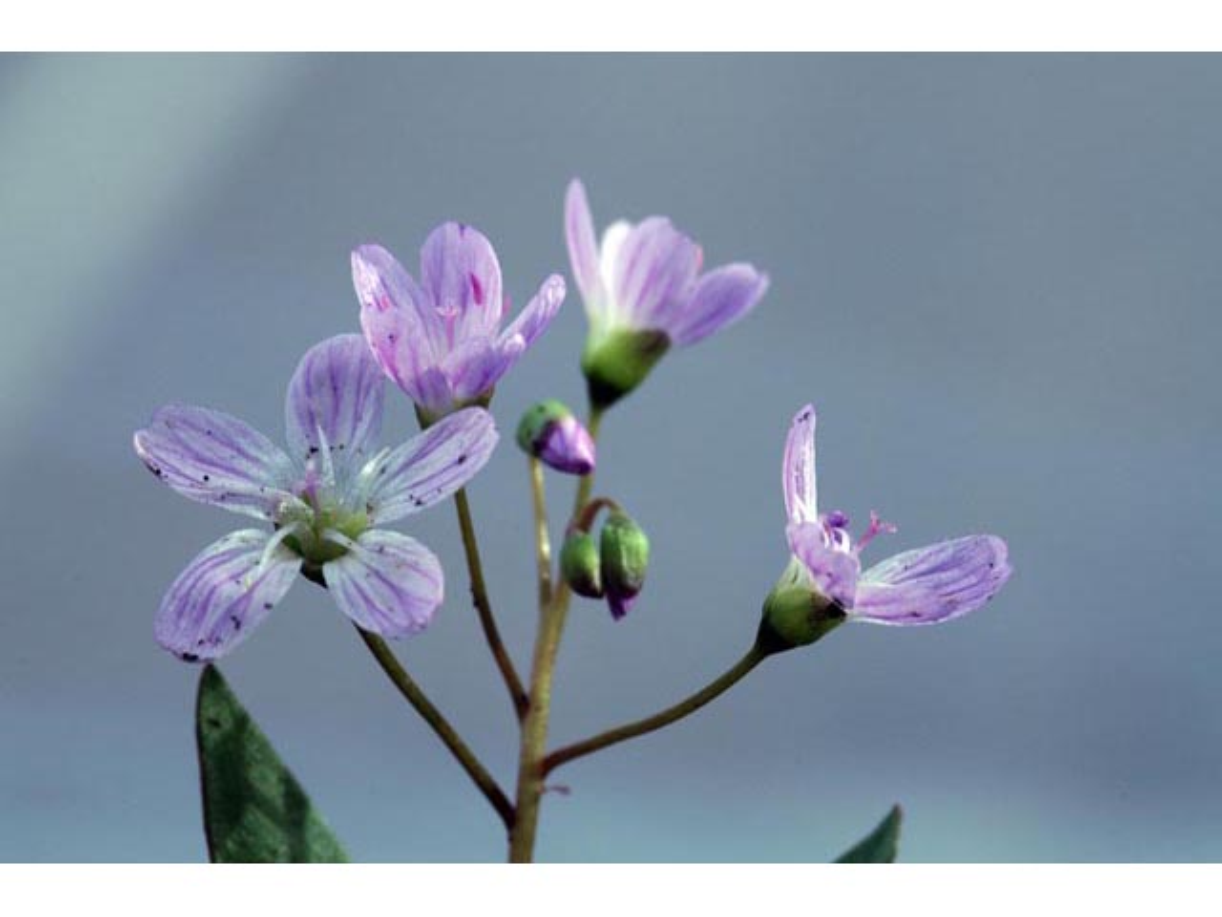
Q1. What's the actual width across the claytonia lanceolata plant at (434,465) in cm?
A1. 3.7

